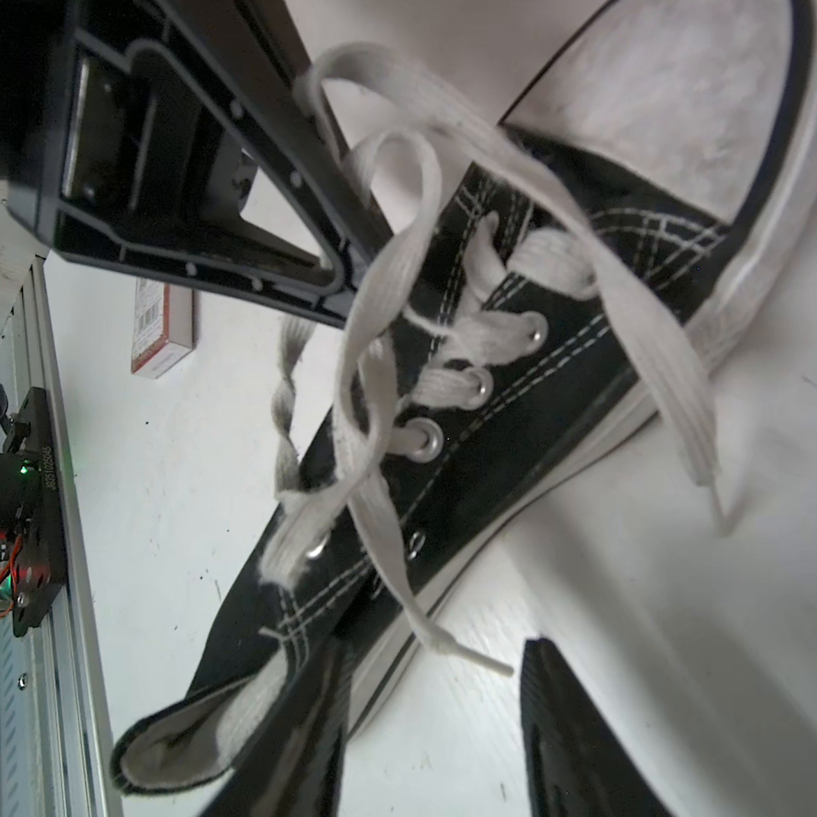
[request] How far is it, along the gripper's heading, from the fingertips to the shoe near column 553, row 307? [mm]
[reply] 36 mm
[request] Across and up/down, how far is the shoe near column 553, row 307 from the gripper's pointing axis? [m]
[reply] 0.027 m to the right; 0.059 m up
